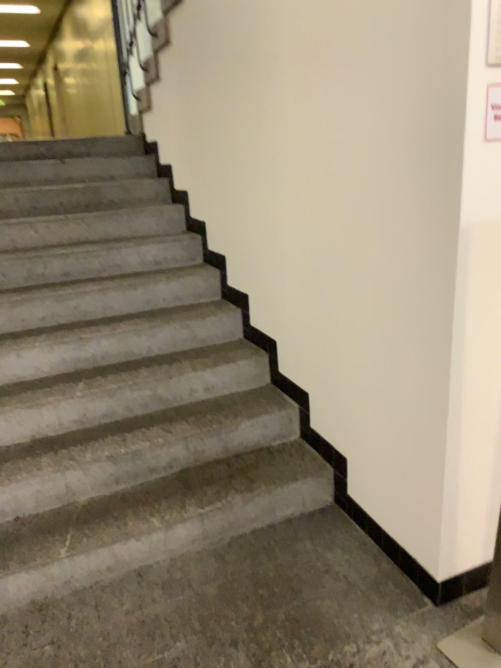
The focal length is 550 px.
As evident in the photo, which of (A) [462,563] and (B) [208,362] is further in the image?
(B) [208,362]

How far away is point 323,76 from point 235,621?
5.89 feet

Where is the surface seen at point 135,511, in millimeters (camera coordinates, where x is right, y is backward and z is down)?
(-429, -2084, 698)

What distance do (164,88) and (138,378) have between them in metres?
2.00

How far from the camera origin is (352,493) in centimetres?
216

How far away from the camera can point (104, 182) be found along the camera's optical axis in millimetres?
3775

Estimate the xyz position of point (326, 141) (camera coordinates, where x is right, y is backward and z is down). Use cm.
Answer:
(26, -190, -64)

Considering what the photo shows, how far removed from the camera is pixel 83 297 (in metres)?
2.93

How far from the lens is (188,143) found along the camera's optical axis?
3279 mm

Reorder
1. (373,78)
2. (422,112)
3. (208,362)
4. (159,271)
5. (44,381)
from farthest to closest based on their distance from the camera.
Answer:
(159,271)
(208,362)
(44,381)
(373,78)
(422,112)

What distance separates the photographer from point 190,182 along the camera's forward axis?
339 cm

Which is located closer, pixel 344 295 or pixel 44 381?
pixel 344 295

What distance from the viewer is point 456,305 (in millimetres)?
1464

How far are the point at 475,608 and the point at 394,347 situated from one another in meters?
0.87

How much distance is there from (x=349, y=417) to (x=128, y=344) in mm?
1201

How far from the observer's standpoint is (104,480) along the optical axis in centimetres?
218

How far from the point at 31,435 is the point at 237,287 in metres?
1.25

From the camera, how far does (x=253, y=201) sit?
8.40ft

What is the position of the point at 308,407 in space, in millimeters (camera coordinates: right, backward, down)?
(258, -2434, 355)

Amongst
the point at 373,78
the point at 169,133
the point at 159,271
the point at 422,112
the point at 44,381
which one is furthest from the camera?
the point at 169,133

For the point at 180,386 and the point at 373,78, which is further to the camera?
the point at 180,386

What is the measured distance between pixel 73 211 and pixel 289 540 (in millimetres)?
2464

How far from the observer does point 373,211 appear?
5.67ft
